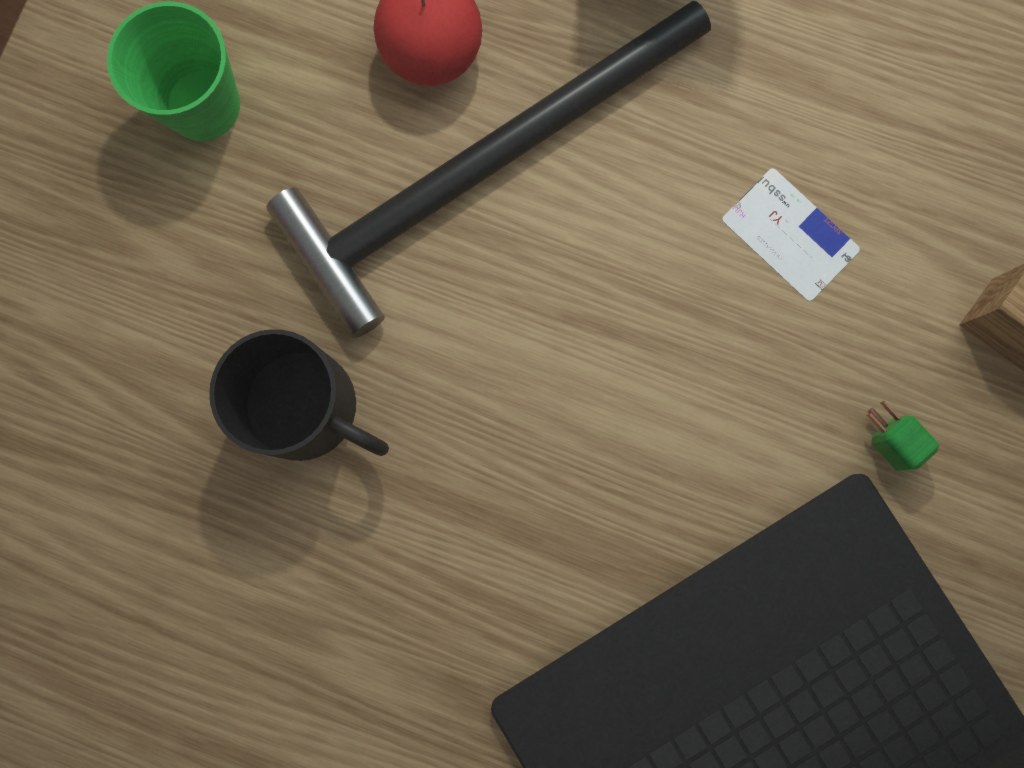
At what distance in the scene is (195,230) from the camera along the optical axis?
2.362 feet

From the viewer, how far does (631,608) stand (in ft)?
2.25

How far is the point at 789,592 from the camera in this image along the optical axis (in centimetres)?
67.7

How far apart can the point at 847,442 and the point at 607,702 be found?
242mm

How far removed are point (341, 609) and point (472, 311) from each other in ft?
0.73

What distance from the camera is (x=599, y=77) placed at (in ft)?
2.32

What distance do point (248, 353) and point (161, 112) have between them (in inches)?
6.46

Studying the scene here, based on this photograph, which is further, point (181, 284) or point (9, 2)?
point (9, 2)

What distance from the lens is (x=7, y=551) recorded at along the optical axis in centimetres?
69.3

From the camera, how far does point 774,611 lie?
675 millimetres

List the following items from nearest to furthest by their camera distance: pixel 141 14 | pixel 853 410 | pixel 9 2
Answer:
1. pixel 141 14
2. pixel 853 410
3. pixel 9 2

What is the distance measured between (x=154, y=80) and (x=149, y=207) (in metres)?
0.09

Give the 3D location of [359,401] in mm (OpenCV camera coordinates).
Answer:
(-106, 12, 705)

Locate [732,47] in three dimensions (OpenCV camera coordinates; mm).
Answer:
(160, -245, 735)

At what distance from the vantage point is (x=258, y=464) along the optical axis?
70.0 cm

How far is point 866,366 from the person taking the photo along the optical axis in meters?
0.71

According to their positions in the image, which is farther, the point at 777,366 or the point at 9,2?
the point at 9,2
